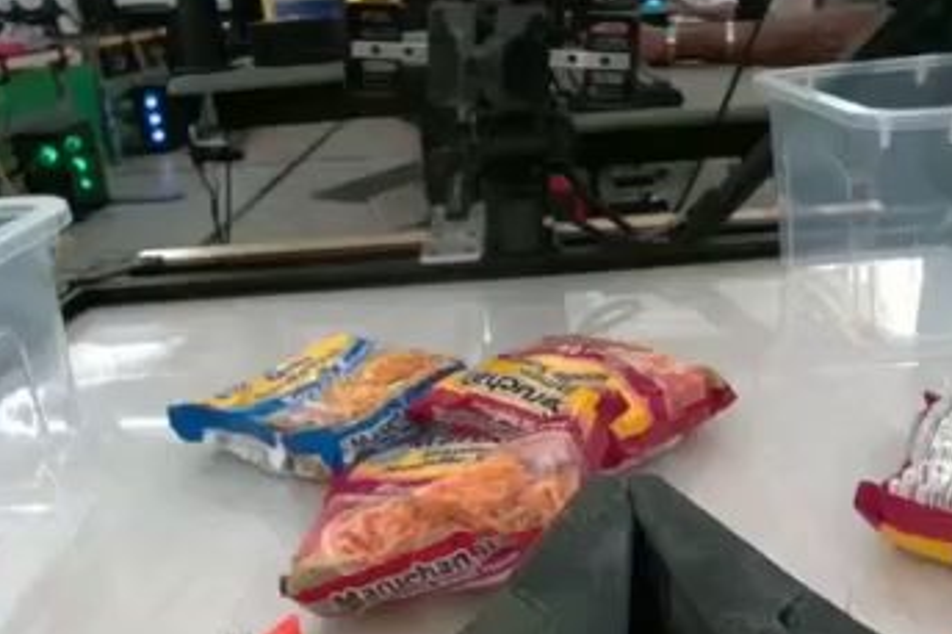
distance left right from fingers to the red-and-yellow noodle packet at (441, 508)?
For the red-and-yellow noodle packet at (441, 508): 4.9 cm left.

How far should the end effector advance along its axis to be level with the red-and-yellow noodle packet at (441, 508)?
It's 18.9 cm.

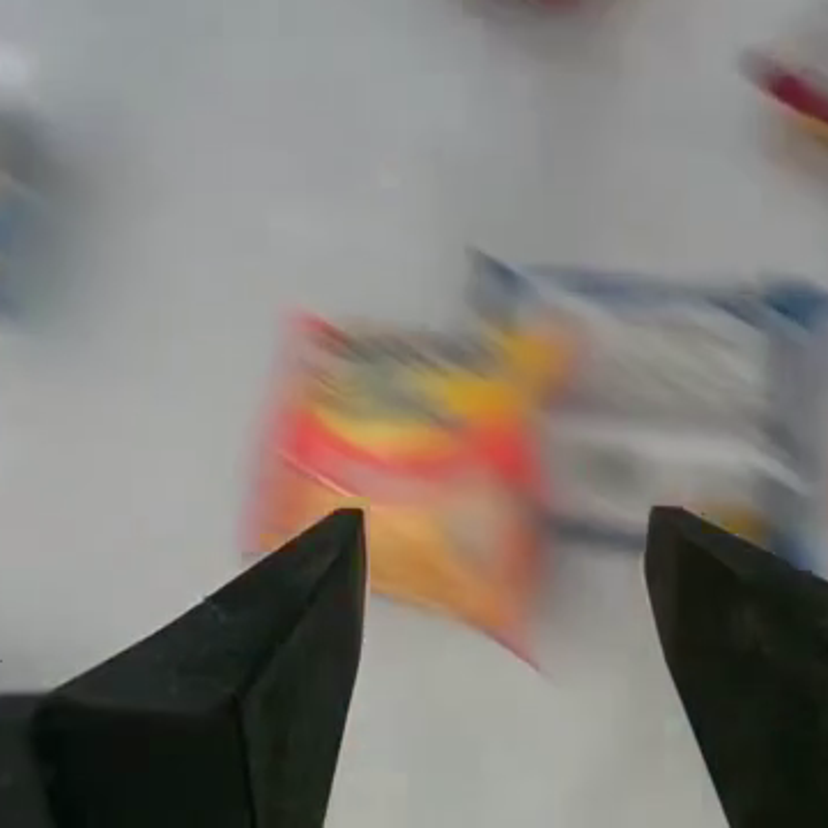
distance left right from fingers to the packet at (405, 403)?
For the packet at (405, 403): 2.7 cm left.

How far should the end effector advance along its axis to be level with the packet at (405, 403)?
It's 16.5 cm.

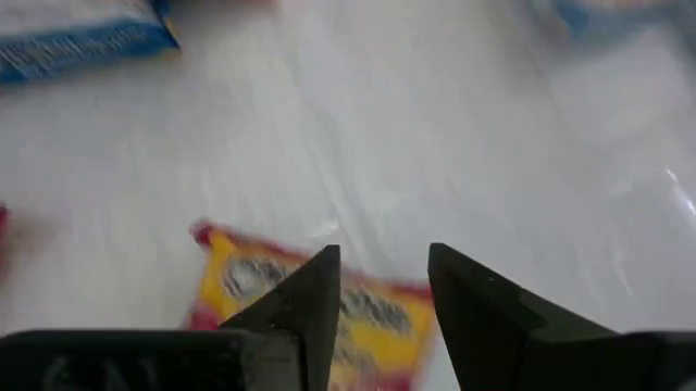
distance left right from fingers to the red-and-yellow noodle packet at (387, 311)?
For the red-and-yellow noodle packet at (387, 311): 0.9 cm right.

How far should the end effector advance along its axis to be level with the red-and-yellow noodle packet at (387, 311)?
It's 5.1 cm.

